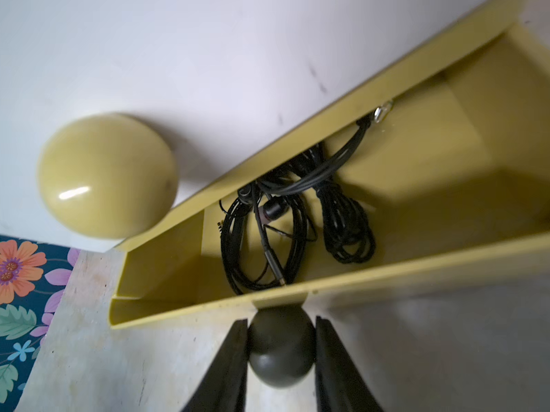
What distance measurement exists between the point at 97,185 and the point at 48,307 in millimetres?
618

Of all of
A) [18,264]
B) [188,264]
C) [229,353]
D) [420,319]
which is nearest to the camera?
[229,353]

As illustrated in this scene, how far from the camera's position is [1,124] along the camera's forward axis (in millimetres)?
58

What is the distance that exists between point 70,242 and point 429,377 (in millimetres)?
168

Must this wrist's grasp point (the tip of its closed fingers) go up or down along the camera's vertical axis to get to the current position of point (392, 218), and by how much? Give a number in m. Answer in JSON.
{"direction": "up", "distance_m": 0.043}

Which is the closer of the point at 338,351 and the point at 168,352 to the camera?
the point at 338,351

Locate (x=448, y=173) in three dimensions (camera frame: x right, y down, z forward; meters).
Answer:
(0.078, -0.014, 0.103)

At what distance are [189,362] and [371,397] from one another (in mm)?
152

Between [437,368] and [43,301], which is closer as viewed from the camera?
[437,368]

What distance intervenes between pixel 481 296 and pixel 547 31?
11.7 cm

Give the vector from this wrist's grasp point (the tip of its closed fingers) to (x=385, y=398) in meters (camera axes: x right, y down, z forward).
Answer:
(0.044, 0.025, 0.000)

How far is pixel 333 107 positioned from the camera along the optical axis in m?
0.06

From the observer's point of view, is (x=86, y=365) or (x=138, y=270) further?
(x=86, y=365)

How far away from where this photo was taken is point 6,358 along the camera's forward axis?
42.5 cm

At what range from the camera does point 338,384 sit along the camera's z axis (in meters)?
0.06

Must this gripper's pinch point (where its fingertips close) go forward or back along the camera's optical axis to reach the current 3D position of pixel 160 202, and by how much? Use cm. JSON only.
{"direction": "back", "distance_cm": 3.9}

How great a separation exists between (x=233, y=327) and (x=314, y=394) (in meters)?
0.06

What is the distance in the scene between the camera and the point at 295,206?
0.446 ft

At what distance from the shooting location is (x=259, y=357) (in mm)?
81

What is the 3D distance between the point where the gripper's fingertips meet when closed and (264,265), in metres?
0.05

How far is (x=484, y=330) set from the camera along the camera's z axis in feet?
0.28

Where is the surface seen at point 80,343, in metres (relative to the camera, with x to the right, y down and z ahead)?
(-0.250, 0.164, 0.300)

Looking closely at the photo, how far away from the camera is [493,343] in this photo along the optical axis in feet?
0.27

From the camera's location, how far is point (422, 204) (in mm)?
106

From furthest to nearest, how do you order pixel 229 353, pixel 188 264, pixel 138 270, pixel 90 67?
pixel 188 264 > pixel 138 270 > pixel 229 353 > pixel 90 67

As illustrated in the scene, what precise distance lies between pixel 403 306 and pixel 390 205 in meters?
0.04

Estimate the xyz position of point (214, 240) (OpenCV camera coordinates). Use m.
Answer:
(-0.048, 0.026, 0.184)
